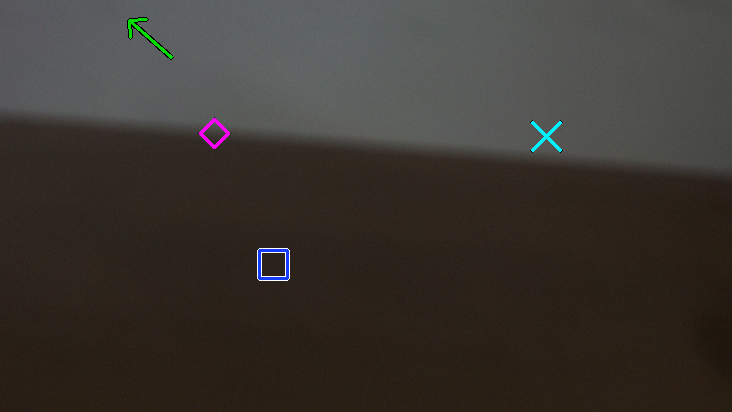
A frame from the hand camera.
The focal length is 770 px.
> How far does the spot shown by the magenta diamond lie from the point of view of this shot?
0.665 metres.
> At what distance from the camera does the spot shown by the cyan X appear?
0.610 metres.
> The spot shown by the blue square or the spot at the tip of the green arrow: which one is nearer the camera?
The spot shown by the blue square.
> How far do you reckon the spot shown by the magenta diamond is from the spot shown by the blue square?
0.219 metres.
